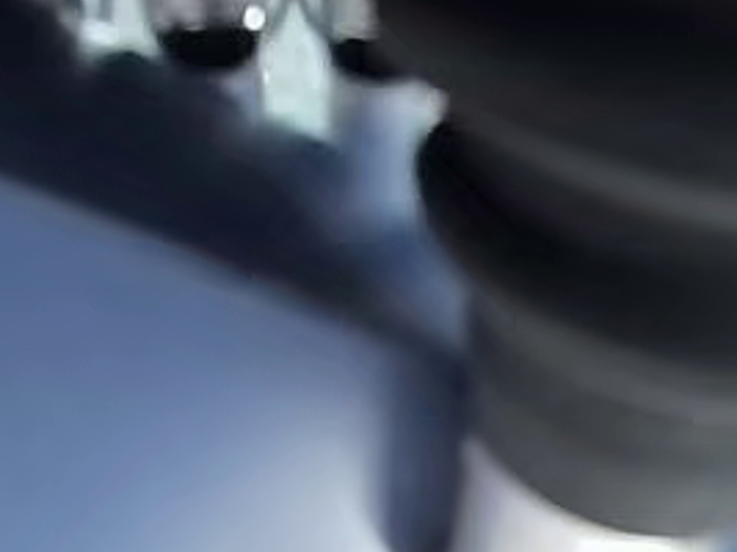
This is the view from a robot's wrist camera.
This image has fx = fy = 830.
How far is the spot at (440,382) away from the spot at (677,302), in inches?

about 1.6 inches

What's the distance from my viewpoint to the spot at (677,302), in inches?

about 2.5 inches

Say how far the spot at (147,111) is from the spot at (597,122). I need it in inches.

about 2.3 inches

Tell me how far into the scene the spot at (100,445) sits, measured from the camera. I need it in inches.

about 3.8 inches

Estimate the distance between the camera and the spot at (440,382). I need it in inches.

about 3.9 inches

For this image, determine the depth of the spot at (597,122). I need it in inches.

about 2.1 inches

Please report the distance between the lens and the spot at (147,111). I need it in inches.

about 3.7 inches

Find the distance between the spot at (423,260) and the spot at (100,445). I need it in inches.

about 1.7 inches

